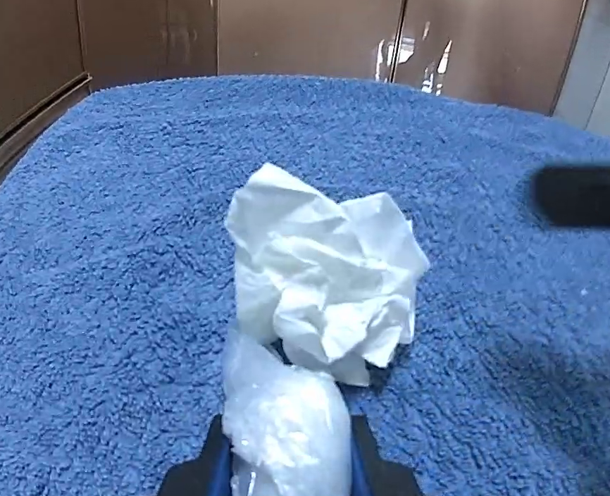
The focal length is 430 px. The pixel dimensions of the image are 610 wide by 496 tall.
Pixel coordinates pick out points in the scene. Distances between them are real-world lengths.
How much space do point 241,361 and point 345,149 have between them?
0.162 meters

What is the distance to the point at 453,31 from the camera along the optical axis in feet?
3.064

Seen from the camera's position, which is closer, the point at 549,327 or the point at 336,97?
the point at 549,327

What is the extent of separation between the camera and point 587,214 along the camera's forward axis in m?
0.105

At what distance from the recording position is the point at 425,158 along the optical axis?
0.254 m

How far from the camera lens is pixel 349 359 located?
0.388ft

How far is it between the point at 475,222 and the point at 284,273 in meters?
0.129

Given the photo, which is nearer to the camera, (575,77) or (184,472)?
(184,472)

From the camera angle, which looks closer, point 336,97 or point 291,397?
point 291,397

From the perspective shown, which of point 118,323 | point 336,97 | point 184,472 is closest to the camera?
point 184,472

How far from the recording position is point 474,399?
13.3 centimetres

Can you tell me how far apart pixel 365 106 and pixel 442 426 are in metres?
0.239

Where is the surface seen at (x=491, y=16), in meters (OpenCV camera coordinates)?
(0.454, -0.587, 0.888)

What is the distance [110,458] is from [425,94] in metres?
0.342

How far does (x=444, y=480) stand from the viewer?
109 millimetres

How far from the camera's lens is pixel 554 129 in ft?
1.105

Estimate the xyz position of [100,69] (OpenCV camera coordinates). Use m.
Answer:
(-0.279, -0.260, 0.521)

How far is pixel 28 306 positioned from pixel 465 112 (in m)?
0.327

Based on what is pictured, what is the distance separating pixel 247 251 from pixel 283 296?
1.7 centimetres

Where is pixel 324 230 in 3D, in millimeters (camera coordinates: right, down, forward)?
(5, -5, 118)

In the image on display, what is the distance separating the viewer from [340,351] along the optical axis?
11.5cm

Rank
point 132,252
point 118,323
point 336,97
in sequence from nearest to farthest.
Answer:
point 118,323
point 132,252
point 336,97

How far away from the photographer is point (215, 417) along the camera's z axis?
0.358 feet
